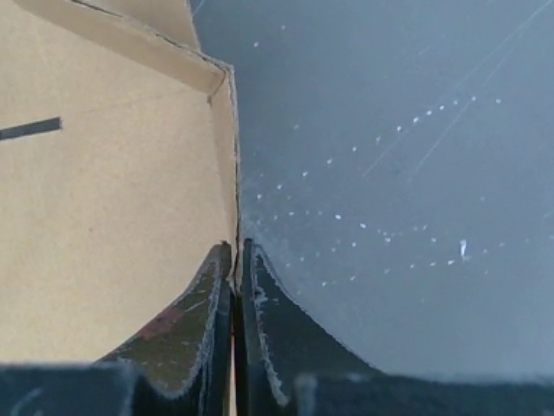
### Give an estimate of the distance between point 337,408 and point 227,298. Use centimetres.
7.6 centimetres

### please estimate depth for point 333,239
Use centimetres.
31.3 centimetres

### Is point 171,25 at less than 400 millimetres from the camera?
Yes

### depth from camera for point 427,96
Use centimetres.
31.2 centimetres

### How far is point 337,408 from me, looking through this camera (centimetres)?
3.3 centimetres

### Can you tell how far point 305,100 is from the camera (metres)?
0.294 metres

